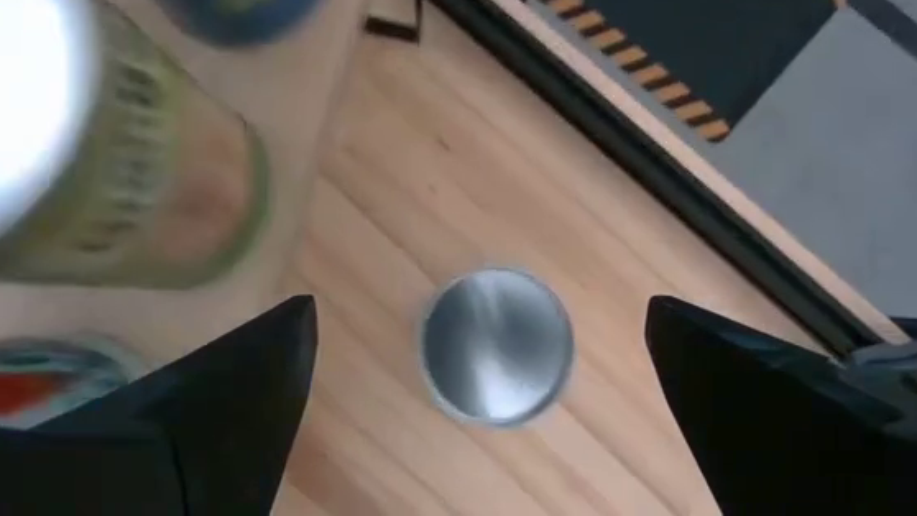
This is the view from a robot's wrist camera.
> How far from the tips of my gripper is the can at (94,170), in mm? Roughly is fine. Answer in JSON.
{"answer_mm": 78}
